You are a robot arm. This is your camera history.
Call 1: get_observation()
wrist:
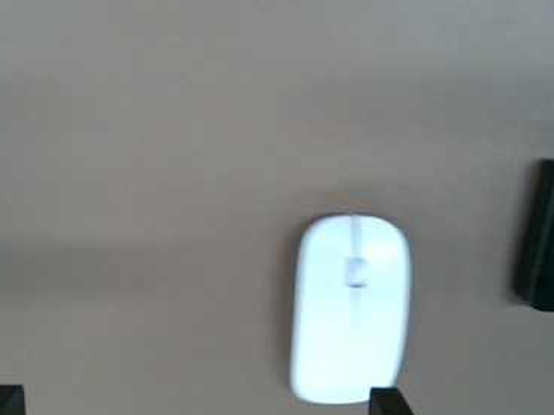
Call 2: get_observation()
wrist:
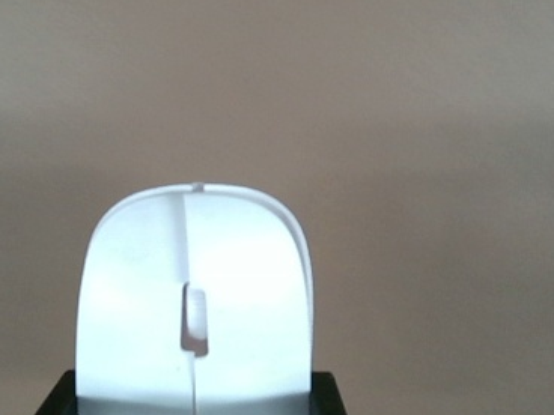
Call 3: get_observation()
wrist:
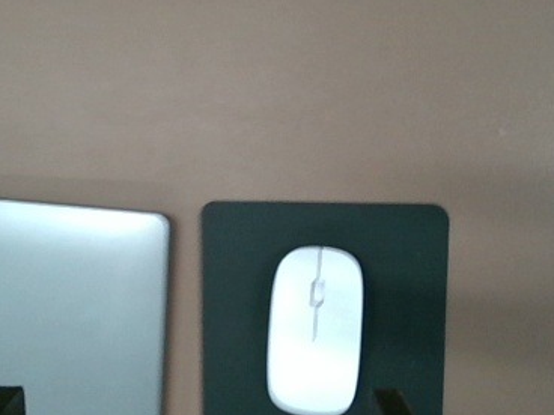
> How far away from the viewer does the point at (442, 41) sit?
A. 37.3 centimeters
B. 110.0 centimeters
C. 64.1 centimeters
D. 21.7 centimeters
A. 37.3 centimeters
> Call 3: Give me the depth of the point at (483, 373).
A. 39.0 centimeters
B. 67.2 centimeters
A. 39.0 centimeters
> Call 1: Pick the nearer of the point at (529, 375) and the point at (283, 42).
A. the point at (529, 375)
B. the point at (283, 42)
B. the point at (283, 42)
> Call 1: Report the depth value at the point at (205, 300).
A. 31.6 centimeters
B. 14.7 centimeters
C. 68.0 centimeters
A. 31.6 centimeters
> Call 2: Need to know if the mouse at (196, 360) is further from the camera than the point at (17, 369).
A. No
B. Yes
A. No
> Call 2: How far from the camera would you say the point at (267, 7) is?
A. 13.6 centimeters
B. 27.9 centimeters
B. 27.9 centimeters
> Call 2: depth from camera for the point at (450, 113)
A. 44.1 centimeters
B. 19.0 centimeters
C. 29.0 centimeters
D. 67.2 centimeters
C. 29.0 centimeters
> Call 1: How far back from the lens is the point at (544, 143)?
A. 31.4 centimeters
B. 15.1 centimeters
A. 31.4 centimeters
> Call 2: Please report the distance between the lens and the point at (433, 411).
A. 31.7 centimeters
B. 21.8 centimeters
A. 31.7 centimeters
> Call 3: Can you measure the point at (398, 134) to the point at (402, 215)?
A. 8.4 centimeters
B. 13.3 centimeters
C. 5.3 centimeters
C. 5.3 centimeters
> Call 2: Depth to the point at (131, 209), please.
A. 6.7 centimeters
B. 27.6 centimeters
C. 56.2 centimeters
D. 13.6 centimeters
D. 13.6 centimeters
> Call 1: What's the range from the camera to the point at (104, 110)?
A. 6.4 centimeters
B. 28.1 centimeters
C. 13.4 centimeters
B. 28.1 centimeters
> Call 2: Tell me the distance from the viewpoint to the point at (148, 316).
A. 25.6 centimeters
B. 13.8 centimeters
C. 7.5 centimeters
B. 13.8 centimeters
